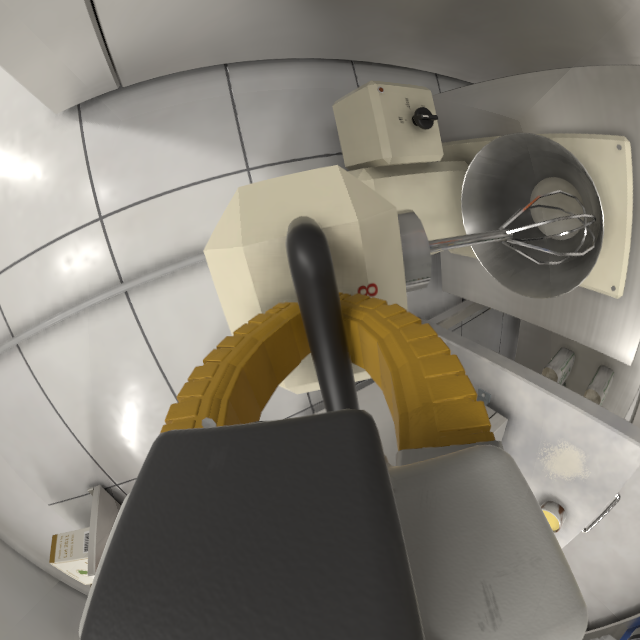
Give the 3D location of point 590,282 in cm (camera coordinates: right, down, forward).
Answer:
(48.9, -6.8, 37.1)

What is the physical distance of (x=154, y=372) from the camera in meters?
0.553

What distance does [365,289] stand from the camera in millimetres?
174

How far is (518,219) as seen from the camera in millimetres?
451

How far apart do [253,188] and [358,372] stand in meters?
0.141

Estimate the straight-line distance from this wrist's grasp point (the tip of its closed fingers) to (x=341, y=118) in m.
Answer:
0.432

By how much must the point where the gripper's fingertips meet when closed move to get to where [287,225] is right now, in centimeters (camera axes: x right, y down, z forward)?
(-1.4, -5.2, -1.0)

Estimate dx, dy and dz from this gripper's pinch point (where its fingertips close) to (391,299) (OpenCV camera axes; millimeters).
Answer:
(53, -13, 29)

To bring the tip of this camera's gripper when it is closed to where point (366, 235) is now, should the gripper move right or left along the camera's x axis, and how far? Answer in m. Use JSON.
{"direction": "right", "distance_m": 0.031}

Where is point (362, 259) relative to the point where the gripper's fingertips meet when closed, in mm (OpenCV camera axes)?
(29, -34, -3)

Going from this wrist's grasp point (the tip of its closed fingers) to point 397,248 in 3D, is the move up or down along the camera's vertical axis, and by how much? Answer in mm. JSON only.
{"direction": "up", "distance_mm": 49}

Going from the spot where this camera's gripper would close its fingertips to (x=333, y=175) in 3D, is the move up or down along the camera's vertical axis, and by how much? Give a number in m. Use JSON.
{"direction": "up", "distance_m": 0.090}

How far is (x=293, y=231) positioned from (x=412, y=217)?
0.157 m

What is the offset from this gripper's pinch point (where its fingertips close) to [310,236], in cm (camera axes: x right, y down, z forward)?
(0.0, -3.2, -5.5)

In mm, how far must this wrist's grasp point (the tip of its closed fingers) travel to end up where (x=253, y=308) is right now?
39

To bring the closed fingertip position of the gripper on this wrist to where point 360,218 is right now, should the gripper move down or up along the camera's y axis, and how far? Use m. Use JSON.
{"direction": "up", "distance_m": 0.056}

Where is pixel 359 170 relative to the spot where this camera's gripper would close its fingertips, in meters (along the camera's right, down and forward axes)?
(0.068, -0.240, 0.261)

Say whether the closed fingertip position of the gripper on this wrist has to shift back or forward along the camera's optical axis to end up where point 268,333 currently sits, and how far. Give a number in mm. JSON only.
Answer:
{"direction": "back", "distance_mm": 35}

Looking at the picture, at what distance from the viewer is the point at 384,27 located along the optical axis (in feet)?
1.096

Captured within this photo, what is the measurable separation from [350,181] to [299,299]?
0.321ft
